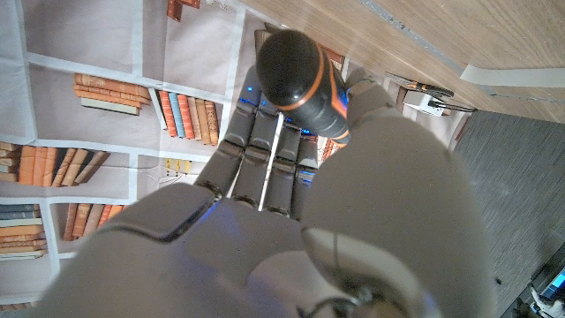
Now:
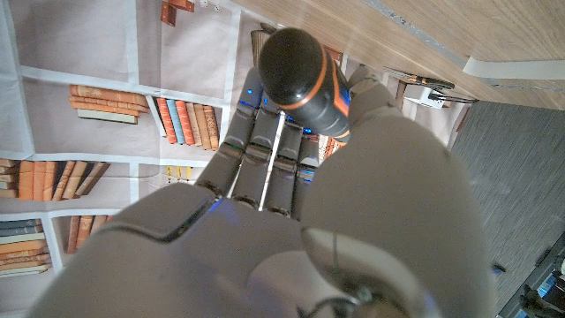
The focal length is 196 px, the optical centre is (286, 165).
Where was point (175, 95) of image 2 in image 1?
[177, 89]
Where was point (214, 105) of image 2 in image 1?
[215, 101]
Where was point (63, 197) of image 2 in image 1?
[62, 184]
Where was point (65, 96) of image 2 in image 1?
[70, 84]
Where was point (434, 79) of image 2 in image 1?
[434, 87]
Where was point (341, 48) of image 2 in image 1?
[343, 51]
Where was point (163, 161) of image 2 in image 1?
[163, 153]
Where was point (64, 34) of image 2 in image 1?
[71, 24]
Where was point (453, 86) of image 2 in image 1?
[452, 94]
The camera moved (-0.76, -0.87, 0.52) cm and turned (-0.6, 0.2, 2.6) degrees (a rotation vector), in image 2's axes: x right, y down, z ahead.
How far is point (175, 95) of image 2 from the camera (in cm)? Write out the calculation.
Same point in image 1: (177, 89)
Lens distortion: small, but non-square pixels can throw off triangulation
Depth ~ 45.6 cm
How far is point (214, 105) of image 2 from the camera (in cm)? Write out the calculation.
Same point in image 1: (215, 101)
Lens distortion: small
Corrected for the turn = (215, 101) rotated by (0.6, -0.2, -2.6) degrees = (211, 102)
Parallax in x = 211 - 214 = -3 px, too small to triangulate
Depth ~ 49.1 cm
